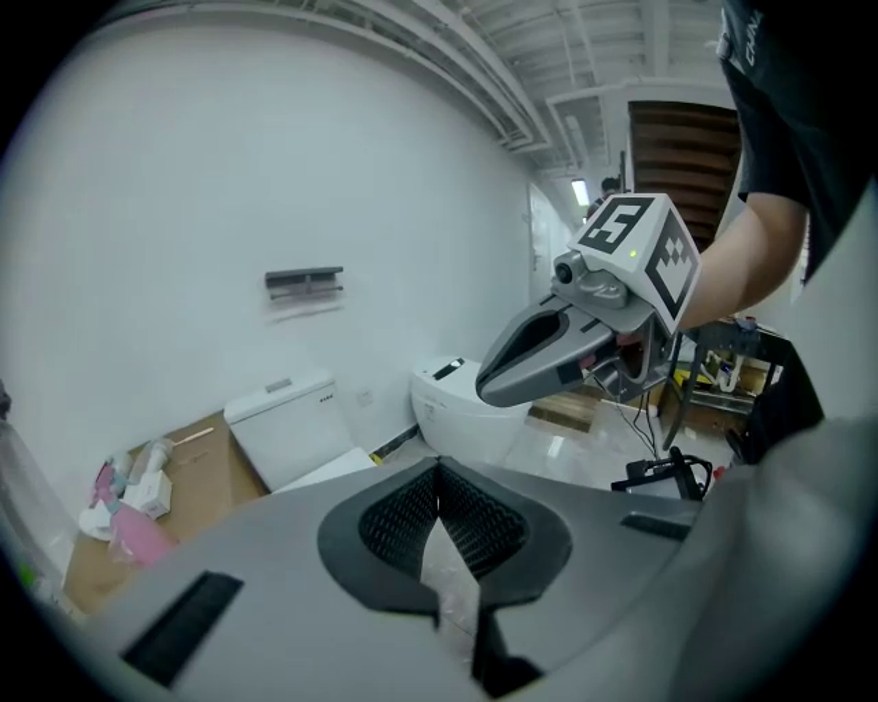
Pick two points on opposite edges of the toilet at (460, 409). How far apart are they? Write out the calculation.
Physical size ≈ 64.1 cm
Edge pixels: (410, 384), (516, 437)
Size in the image = √((516 - 410)² + (437 - 384)²) = 119 px
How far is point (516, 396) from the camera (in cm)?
13.7
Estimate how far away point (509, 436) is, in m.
0.999
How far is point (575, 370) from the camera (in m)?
0.119
